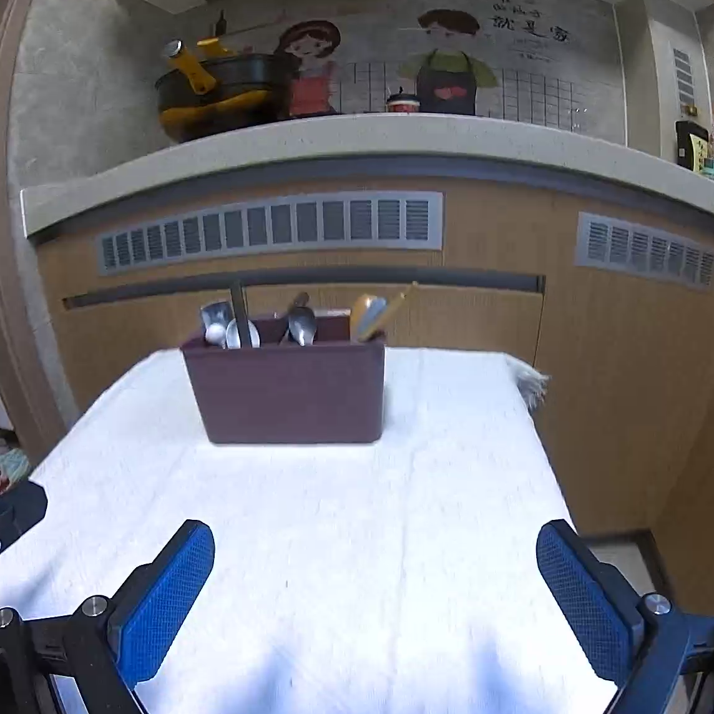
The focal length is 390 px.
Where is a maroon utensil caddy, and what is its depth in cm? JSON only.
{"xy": [291, 393], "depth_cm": 33.3}
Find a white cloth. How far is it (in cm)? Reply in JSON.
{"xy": [375, 618], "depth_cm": 21.3}
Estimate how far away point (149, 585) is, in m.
0.073
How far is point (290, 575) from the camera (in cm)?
24.1
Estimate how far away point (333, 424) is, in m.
0.352
